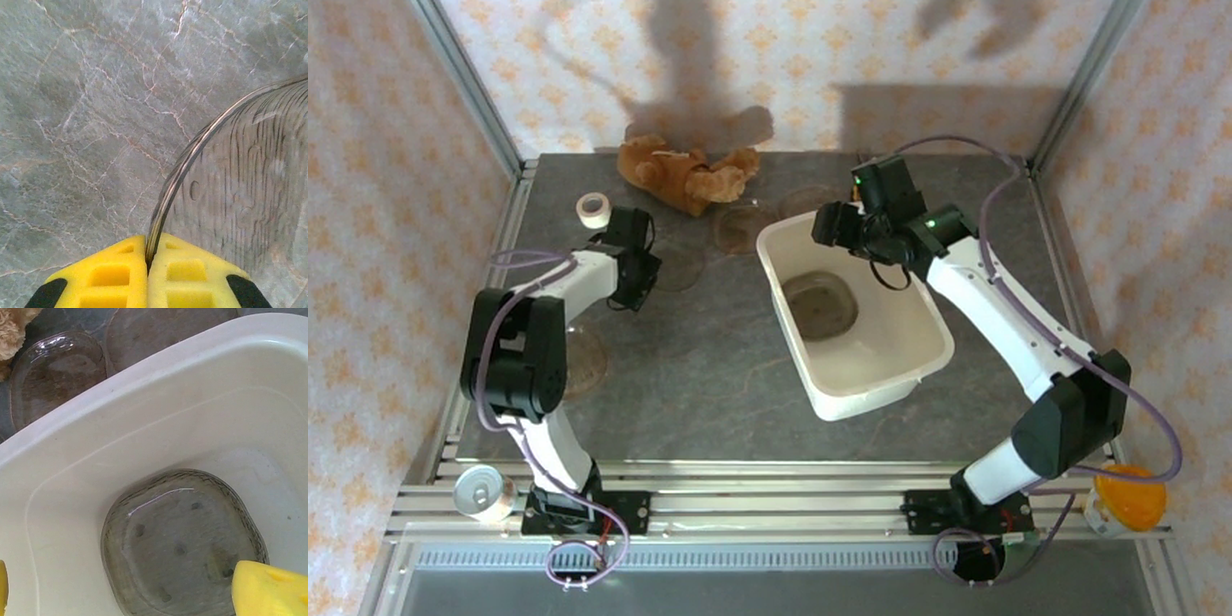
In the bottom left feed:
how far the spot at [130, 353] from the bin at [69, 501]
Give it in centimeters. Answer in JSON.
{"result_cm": 20}

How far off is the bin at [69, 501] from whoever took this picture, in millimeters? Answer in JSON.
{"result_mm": 268}

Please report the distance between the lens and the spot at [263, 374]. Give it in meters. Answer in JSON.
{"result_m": 0.17}

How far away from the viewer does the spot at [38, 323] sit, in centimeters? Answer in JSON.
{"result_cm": 42}

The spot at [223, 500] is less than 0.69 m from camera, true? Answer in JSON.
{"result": true}

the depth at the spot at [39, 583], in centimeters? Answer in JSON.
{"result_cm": 21}

